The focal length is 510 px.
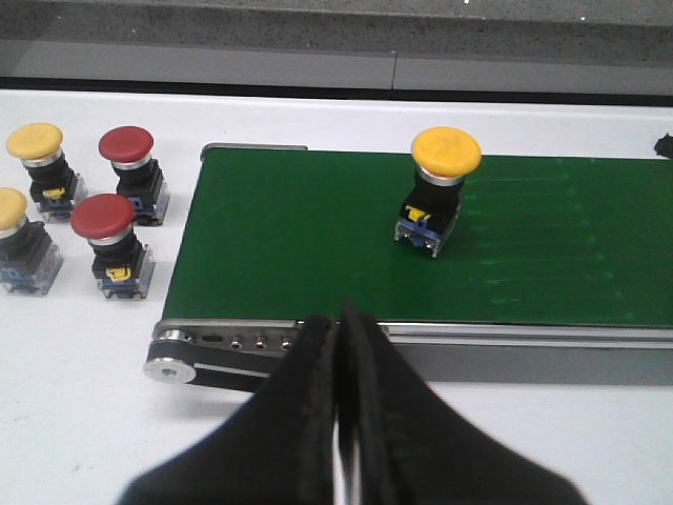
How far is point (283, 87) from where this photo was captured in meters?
0.553

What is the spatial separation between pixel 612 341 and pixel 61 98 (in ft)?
1.765

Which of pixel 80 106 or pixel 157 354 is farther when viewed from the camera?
pixel 80 106

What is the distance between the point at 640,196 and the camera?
368 mm

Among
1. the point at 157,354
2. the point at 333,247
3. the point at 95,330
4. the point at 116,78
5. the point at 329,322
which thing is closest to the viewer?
the point at 329,322

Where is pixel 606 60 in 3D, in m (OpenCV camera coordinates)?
(0.272, -0.171, 0.527)

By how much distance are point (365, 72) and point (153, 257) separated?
289 mm

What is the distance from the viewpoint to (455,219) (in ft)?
1.061

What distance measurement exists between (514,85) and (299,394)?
21.35 inches

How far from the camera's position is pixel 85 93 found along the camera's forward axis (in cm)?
54.2

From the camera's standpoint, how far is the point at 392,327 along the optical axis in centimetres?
29.3

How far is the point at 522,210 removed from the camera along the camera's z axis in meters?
0.355

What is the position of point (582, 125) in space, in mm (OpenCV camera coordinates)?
(253, -107, 537)

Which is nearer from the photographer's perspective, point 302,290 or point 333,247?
point 302,290

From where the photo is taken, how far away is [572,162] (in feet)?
1.277

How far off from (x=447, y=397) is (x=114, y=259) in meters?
0.238

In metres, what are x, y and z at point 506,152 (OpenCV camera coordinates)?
(0.165, -0.075, 0.505)

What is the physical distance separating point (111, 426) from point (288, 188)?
0.609 ft

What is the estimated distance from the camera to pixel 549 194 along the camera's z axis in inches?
14.43

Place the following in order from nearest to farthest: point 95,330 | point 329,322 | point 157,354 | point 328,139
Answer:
point 329,322, point 157,354, point 95,330, point 328,139

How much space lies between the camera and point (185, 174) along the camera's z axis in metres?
0.468

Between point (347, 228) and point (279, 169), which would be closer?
point (347, 228)

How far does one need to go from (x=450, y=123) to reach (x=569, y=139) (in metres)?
0.118
